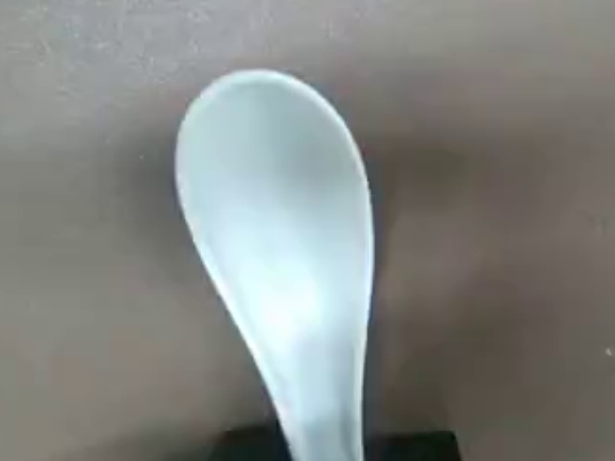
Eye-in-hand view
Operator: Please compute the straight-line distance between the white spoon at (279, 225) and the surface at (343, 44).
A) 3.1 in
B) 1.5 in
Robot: B
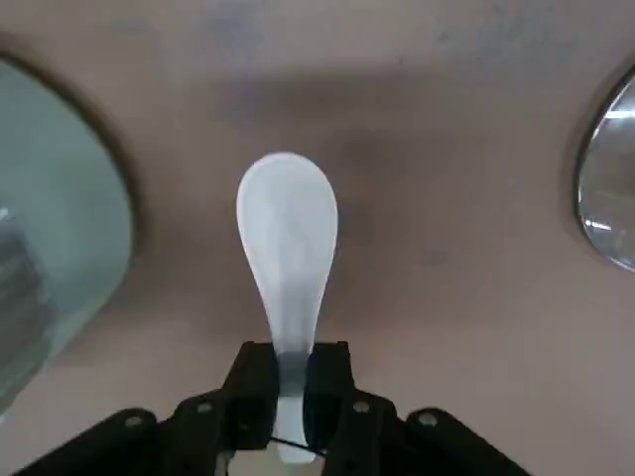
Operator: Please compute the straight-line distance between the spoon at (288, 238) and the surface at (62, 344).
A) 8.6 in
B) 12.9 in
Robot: A
